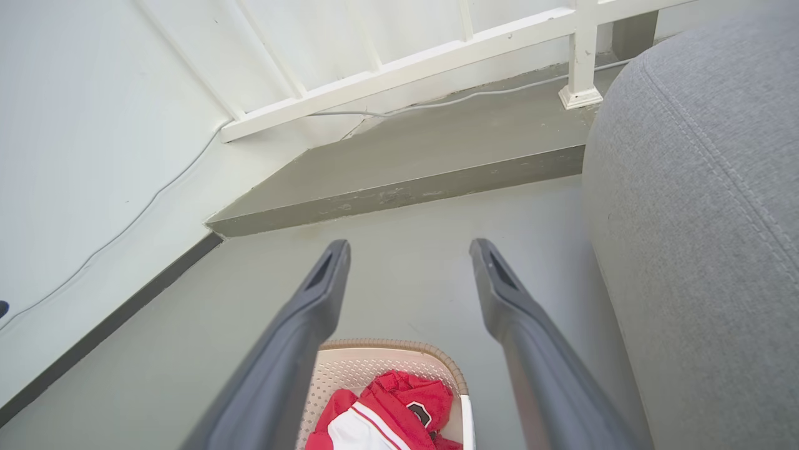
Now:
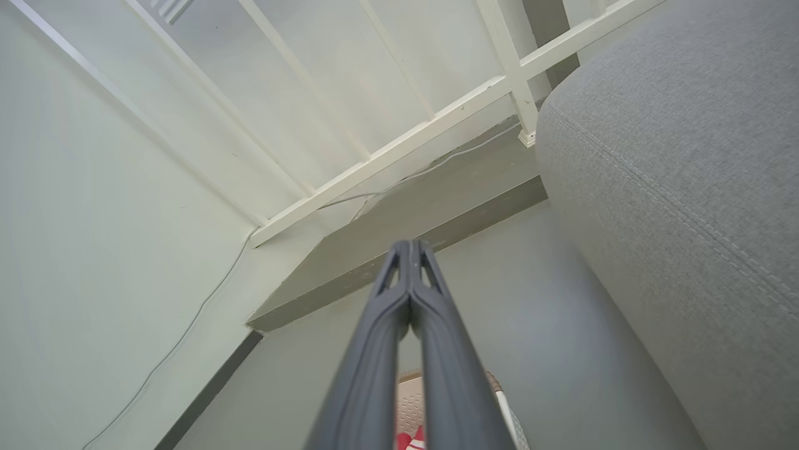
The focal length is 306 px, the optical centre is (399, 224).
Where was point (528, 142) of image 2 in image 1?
[569, 103]
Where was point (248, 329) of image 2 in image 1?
[207, 229]
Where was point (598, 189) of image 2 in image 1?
[685, 212]
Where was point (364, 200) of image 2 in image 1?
[362, 118]
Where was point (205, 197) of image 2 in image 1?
[172, 67]
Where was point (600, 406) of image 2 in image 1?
hidden
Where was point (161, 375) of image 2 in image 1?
[105, 258]
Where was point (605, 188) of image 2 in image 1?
[700, 216]
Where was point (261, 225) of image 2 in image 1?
[235, 118]
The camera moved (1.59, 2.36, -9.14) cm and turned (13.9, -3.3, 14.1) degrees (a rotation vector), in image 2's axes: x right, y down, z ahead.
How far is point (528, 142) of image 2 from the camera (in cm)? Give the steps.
Same point in image 1: (569, 103)
Lens distortion: small
With the camera's turn undone = (569, 103) rotated by (-13.9, 3.3, -14.1) degrees = (554, 143)
Shift in x = 554 - 528 = 26 px
Pixels from centre = 554 - 399 = 155 px
Depth = (focal length * move right - pixels from centre * move ahead) / shift = (306 * 1.59 - 155 * (-9.14)) / 26 = (486.54 - (-1416.7)) / 26 = 1903.24 / 26 = 73.2 cm
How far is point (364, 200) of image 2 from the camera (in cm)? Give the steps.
Same point in image 1: (362, 118)
Lens distortion: small
With the camera's turn undone = (362, 118) rotated by (-13.9, 3.3, -14.1) degrees = (367, 205)
Shift in y = 205 - 200 = 5 px, too small to triangulate
Depth ~ 106.9 cm
